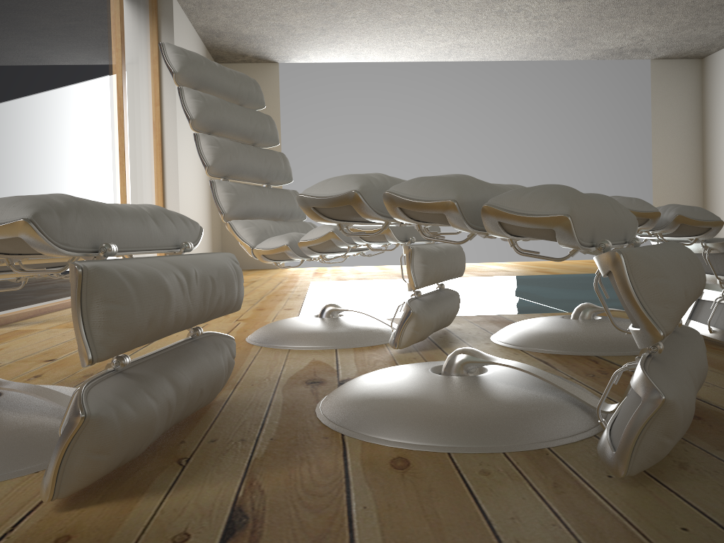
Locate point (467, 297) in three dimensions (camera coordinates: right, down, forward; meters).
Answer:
(0.56, 0.24, 3.32)

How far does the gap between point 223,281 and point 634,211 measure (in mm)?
1085

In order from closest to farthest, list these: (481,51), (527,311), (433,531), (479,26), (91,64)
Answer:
(433,531) → (527,311) → (91,64) → (479,26) → (481,51)

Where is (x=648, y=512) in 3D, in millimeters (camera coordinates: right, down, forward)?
(328, 297, 717)

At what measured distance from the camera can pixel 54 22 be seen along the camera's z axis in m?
3.28

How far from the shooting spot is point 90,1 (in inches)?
150

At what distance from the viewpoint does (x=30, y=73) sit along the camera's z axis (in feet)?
9.82

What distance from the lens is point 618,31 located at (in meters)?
6.62

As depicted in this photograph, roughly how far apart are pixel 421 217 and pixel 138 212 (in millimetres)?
475

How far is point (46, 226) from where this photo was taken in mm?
775

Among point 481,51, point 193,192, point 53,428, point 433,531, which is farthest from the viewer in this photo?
point 481,51

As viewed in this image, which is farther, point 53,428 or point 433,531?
point 53,428

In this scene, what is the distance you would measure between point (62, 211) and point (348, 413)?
1.82 feet

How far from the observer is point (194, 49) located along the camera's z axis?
6.15 meters

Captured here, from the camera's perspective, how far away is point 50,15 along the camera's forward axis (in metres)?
3.24

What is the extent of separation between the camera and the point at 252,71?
7442 mm

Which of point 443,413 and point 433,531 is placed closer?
point 433,531

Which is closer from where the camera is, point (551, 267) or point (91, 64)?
point (91, 64)

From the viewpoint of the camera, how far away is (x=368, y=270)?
6.51 m

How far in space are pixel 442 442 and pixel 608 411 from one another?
298 mm

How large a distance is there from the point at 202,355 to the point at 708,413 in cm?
90

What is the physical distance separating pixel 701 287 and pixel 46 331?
2.25m

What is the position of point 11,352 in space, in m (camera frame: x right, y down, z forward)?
(-1.08, 0.31, 1.93)
